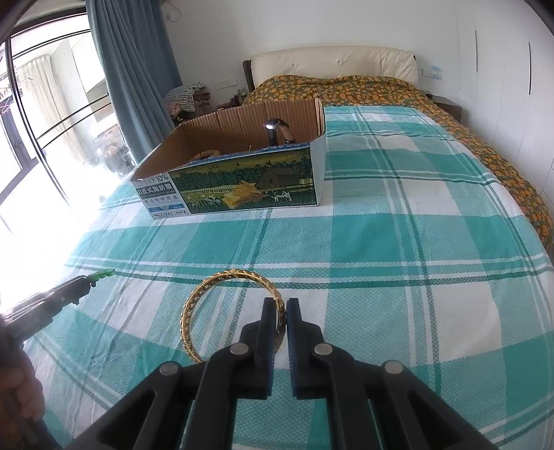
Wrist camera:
Estimate how far the surface at <274, 200> lies from the surface at <418, 153> in the physical scene.
a: 5.8 cm
b: 2.6 cm
c: 12.7 cm
d: 28.0 cm
d
please estimate depth for the surface at <388, 314>
a: 32.8 cm
b: 128.6 cm
c: 64.9 cm
d: 16.5 cm
d
At what distance from the camera does the surface at <329, 63> appear?
a: 321.5 cm
b: 600.6 cm
c: 172.0 cm
d: 1122.1 cm
c
The surface at <274, 200> closer than 20 cm to the lens?
a: Yes
b: No
b
